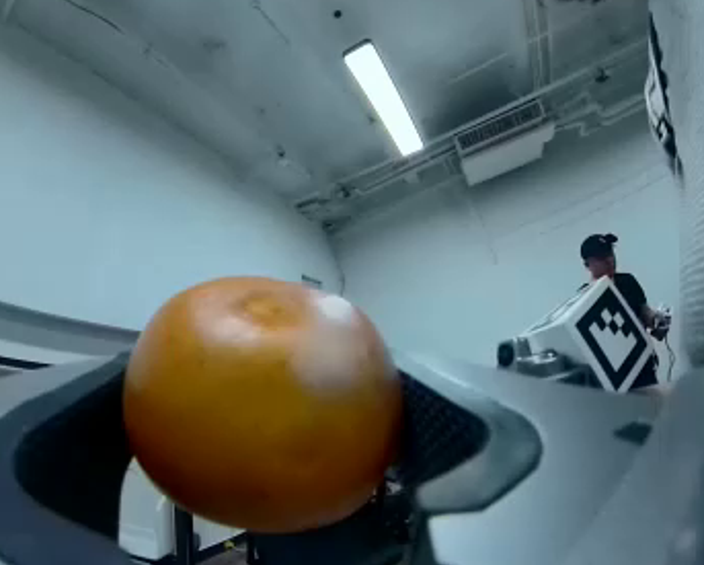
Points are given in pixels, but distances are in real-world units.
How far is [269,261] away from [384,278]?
57.16 inches

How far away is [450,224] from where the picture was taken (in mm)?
3475

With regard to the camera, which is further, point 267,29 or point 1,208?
point 267,29

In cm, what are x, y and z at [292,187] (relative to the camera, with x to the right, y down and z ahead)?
(-58.7, -96.3, 306.0)

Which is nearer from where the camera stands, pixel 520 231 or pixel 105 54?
pixel 105 54

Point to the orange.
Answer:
(261, 401)

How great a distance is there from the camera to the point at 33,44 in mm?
824

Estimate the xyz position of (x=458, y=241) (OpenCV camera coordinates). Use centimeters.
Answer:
(114.6, -40.4, 341.4)

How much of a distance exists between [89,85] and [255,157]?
1.539 metres

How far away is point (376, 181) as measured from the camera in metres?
3.287

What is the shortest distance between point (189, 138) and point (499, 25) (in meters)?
2.749

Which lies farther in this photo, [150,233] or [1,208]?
[150,233]

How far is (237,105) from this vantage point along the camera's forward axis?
1.986 meters

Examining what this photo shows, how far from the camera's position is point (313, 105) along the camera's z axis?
2354mm

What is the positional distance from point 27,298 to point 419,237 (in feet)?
11.435

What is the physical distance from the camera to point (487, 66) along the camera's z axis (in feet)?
7.911

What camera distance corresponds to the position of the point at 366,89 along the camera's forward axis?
1.764m

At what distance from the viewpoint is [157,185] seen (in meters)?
1.686
